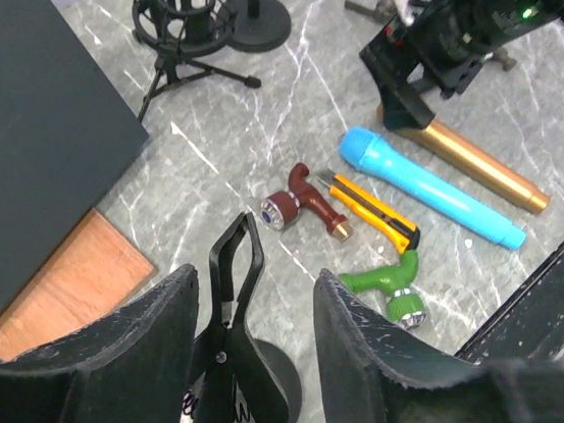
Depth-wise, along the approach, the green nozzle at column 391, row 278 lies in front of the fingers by 17.1 cm.
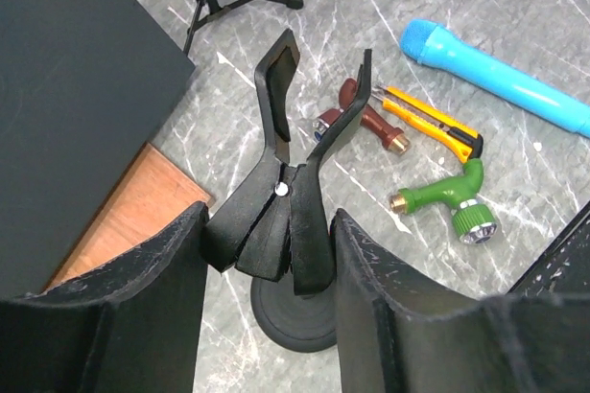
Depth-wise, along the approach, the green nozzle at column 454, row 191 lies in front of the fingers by 16.3 cm.
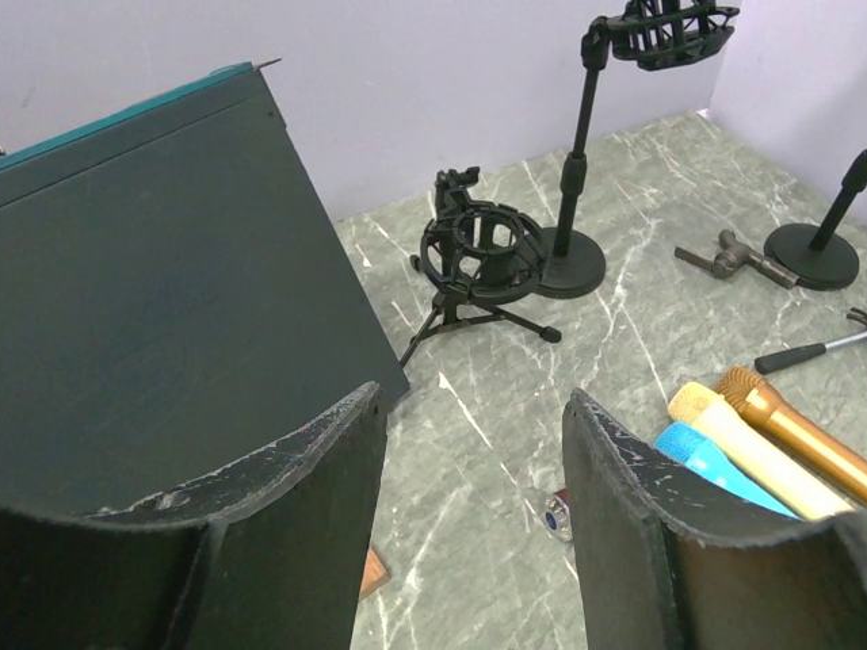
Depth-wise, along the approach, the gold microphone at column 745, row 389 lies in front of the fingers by 21.4 cm.
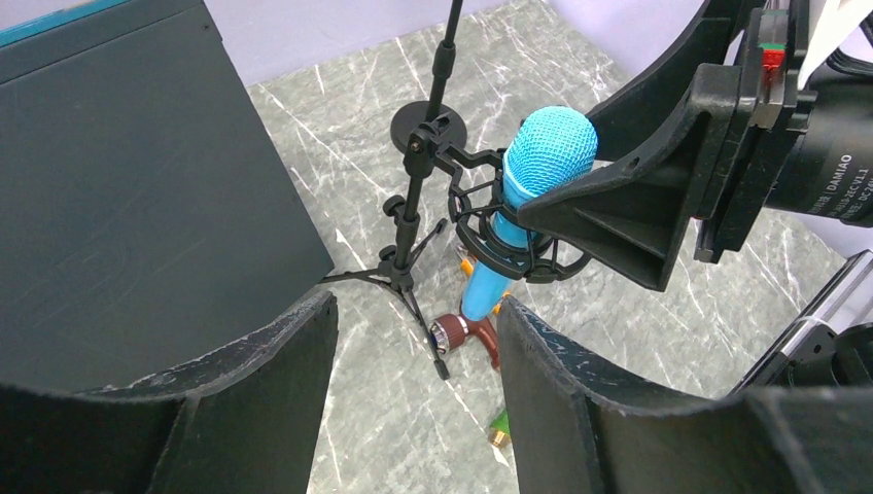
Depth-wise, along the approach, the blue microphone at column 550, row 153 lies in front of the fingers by 10.1 cm.
